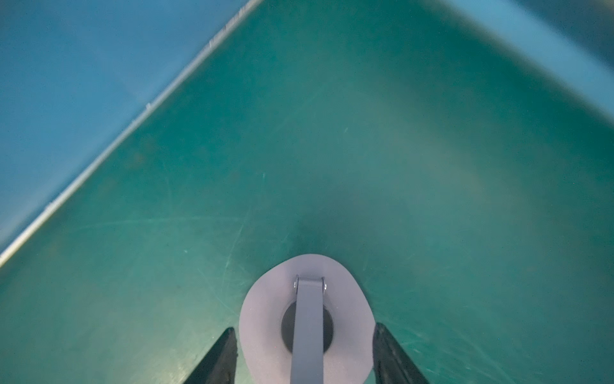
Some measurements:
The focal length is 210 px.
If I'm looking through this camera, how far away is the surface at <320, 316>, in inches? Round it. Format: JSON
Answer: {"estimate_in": 4}
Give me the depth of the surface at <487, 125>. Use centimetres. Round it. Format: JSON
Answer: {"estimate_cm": 17}
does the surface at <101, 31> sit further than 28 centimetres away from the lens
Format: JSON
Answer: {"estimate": false}
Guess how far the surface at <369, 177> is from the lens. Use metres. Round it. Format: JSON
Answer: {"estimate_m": 0.16}
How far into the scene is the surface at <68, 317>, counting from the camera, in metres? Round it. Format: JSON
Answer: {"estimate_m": 0.14}
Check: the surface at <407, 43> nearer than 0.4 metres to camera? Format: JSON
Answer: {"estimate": true}
